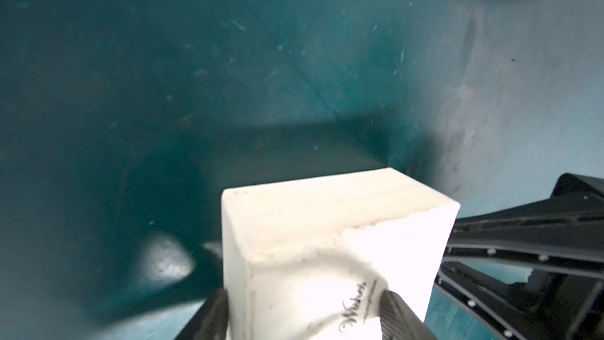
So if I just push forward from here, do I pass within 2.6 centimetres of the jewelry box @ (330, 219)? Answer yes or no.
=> No.
